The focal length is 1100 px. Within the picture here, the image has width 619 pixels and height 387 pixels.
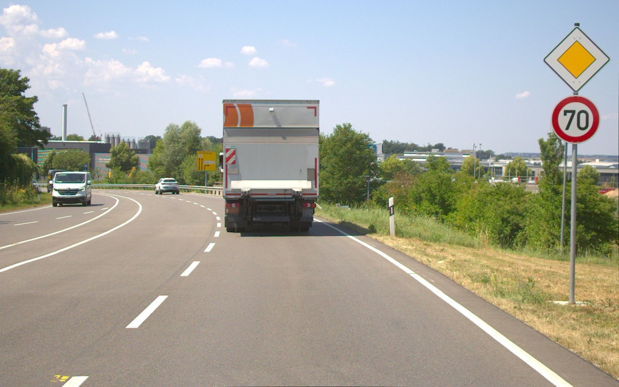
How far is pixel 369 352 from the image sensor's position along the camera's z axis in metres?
9.33

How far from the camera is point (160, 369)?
28.1ft

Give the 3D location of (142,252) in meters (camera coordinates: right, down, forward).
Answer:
(-3.27, 1.23, 21.87)

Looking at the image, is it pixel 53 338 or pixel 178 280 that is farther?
pixel 178 280

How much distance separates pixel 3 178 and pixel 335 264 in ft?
195

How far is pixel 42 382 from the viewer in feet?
26.3

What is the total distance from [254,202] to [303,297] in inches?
594

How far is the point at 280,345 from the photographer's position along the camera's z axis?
32.0 ft

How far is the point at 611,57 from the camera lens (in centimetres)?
1346

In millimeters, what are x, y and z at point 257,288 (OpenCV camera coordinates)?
(-676, 1328, 14963)

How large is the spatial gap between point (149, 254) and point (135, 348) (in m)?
11.3

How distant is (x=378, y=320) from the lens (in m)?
11.3

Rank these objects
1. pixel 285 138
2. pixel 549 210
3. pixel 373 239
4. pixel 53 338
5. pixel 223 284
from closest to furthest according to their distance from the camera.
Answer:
pixel 53 338 < pixel 223 284 < pixel 373 239 < pixel 285 138 < pixel 549 210

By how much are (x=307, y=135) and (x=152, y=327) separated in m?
17.8

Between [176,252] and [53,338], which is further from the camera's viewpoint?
[176,252]

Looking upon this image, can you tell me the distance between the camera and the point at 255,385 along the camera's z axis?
796 cm

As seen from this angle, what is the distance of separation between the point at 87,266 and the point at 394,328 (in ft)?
29.4

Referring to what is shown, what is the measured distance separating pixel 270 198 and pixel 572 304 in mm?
19710

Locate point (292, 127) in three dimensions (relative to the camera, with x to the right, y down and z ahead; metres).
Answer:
(-0.38, -1.59, 28.52)

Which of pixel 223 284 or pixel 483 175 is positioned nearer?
pixel 223 284

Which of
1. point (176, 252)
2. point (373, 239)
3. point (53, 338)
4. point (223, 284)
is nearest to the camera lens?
point (53, 338)

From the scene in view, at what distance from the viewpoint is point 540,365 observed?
8659 mm

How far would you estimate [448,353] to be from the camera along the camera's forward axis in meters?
9.37
